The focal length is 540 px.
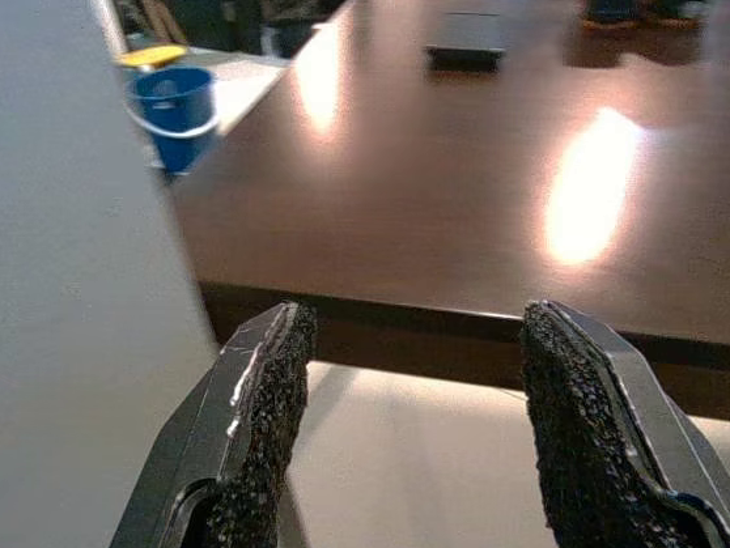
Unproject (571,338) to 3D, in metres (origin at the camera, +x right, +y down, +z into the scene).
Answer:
(0.035, 0.011, 0.092)

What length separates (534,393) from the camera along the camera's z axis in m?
0.103

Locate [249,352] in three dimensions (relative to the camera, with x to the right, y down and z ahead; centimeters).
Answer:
(-1.9, 1.3, 9.0)

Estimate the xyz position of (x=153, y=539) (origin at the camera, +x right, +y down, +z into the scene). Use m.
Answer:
(-0.024, 0.030, 0.062)

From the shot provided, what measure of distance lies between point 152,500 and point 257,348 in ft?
0.098

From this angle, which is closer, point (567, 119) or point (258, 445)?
point (258, 445)

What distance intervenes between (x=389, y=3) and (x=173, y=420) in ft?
2.877

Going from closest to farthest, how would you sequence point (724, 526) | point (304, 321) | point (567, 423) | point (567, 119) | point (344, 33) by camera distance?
point (724, 526) → point (567, 423) → point (304, 321) → point (567, 119) → point (344, 33)

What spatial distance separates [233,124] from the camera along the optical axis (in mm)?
481

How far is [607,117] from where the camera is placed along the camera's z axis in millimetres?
444

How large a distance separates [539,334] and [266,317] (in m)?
0.051

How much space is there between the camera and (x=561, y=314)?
0.101 meters

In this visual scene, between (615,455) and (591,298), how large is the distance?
0.732 feet

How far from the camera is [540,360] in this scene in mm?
99

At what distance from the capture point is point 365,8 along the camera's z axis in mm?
820

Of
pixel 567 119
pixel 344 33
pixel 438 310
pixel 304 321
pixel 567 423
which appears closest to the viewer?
pixel 567 423

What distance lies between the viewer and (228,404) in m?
0.077

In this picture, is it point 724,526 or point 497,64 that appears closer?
point 724,526

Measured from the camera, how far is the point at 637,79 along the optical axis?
0.496m

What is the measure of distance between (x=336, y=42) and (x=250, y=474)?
2.268 ft

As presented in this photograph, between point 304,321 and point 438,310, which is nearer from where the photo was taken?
point 304,321

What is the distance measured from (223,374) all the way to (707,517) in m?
0.066

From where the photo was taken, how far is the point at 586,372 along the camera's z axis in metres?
0.084
